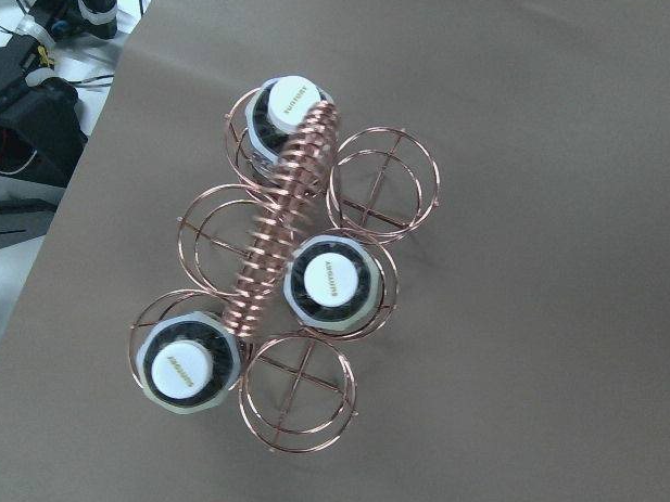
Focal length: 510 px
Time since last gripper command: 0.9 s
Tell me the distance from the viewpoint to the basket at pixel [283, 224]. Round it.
34 cm.
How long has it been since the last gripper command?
0.9 seconds
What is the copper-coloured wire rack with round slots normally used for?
Holding and carrying bottles or cups
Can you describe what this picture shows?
A copper-coloured wire carrier with a coiled handle and six round slots stands on a grey-brown surface, with capped bottles in three of its slots.
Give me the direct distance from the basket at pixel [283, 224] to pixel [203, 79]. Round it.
25 cm.
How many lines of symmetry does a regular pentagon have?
A regular pentagon has five lines of symmetry.
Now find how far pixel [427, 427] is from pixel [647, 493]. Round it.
24 cm.
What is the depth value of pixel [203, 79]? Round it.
52 cm.
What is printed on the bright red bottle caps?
The bottle caps are white rather than red, and they have "SUNTORY" printed on them.
